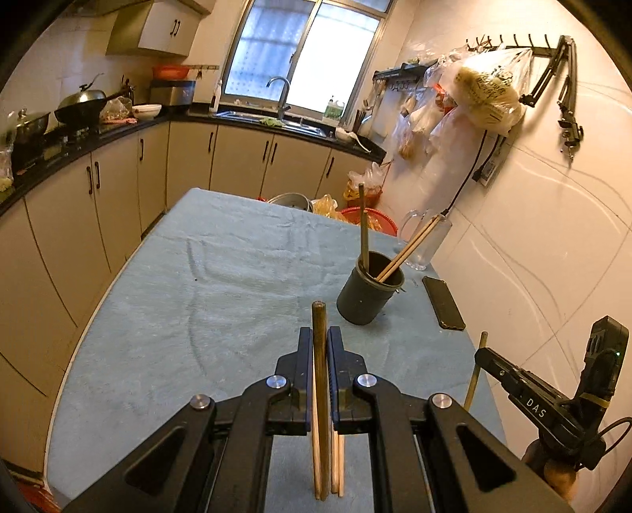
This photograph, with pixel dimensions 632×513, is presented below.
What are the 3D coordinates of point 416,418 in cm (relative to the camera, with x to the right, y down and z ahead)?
(3.1, 4.8, 5.7)

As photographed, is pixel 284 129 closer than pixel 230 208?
No

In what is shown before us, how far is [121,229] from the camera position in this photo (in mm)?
1024

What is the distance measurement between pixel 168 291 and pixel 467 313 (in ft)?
2.43

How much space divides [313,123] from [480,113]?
1520 millimetres

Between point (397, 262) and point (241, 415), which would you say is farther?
point (397, 262)

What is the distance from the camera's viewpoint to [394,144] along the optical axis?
132.5 centimetres

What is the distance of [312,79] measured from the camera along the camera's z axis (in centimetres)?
163.7

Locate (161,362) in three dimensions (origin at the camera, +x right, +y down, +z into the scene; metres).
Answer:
(-0.190, 0.126, 0.233)

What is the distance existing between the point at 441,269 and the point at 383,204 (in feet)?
2.18

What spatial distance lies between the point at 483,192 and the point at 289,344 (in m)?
0.72

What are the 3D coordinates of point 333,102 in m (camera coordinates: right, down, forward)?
(0.139, -1.254, 1.700)

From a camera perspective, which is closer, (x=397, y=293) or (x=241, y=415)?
(x=241, y=415)

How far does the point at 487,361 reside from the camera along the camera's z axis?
0.573 ft

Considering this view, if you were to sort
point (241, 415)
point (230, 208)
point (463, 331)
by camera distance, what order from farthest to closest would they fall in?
point (230, 208) → point (463, 331) → point (241, 415)

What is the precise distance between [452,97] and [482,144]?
186mm

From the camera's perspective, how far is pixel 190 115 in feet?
4.00

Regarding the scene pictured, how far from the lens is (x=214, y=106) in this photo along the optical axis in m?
1.41

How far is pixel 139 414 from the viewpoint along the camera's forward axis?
0.562 feet

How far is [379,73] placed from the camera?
4.563 ft

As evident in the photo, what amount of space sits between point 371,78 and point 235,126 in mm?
1207

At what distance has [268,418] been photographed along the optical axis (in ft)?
0.19

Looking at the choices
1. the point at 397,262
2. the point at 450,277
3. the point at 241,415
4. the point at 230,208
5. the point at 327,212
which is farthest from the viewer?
the point at 327,212
